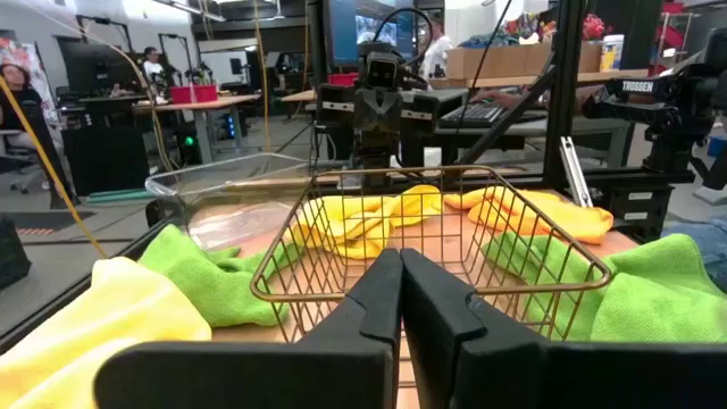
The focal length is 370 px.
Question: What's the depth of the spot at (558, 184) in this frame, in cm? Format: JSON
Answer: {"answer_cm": 76.0}

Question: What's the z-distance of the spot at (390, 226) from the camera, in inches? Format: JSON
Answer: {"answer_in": 23.3}

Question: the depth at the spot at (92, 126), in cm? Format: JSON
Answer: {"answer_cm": 408.6}

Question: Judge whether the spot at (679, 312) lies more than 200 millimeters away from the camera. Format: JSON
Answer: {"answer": true}

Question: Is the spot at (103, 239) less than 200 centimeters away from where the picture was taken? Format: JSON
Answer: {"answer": false}

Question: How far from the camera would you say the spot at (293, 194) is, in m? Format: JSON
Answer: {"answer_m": 0.688}

